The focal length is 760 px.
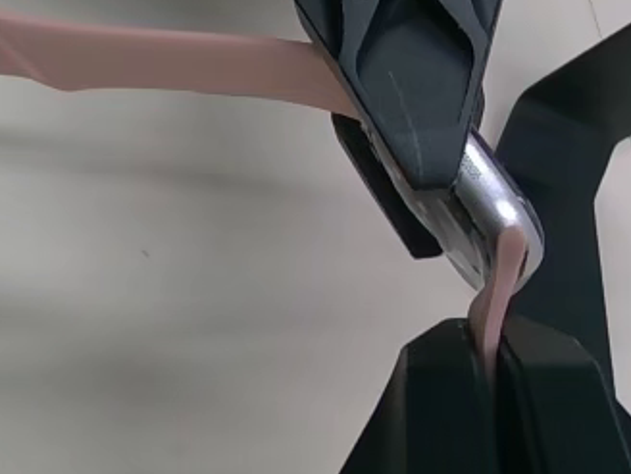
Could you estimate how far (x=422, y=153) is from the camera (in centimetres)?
9.0

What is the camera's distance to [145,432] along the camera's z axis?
166 millimetres

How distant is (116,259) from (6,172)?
3.0 cm

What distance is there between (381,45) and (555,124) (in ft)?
0.642

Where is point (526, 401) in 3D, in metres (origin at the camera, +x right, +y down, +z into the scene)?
(0.020, 0.015, 0.068)

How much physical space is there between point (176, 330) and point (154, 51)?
9.2cm

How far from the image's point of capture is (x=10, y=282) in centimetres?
16.5

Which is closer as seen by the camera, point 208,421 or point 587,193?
point 208,421

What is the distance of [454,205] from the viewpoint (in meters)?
0.091

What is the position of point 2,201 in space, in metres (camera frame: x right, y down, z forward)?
(-0.067, -0.007, 0.171)

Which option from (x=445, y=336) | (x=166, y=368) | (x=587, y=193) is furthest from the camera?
(x=587, y=193)

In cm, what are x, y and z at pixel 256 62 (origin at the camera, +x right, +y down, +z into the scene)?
(-0.7, -2.2, 9.8)

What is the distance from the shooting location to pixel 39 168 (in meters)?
0.177

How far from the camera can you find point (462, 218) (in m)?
0.091

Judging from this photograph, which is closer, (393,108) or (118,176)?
(393,108)

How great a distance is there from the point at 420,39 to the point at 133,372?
4.22 inches

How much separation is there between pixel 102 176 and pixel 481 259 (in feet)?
0.387

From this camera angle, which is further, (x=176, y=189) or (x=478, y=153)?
(x=176, y=189)

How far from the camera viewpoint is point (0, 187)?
17.2 centimetres

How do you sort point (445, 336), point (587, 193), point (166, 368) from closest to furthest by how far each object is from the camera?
point (445, 336), point (166, 368), point (587, 193)

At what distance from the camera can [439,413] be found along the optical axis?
0.223 feet

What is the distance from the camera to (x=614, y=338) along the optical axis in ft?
0.877

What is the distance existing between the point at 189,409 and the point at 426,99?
0.107 m
